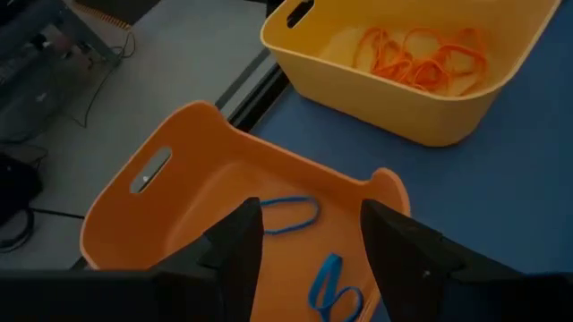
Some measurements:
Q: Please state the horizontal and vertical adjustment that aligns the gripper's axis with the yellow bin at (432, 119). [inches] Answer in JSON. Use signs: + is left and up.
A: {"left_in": -3.5, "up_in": 0.6}
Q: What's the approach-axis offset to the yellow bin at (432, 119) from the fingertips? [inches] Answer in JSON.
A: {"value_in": 4.1}
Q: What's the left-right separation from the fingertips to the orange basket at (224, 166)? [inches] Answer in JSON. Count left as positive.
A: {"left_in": 3.0}
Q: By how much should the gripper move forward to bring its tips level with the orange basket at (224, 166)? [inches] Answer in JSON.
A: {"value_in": 7.0}
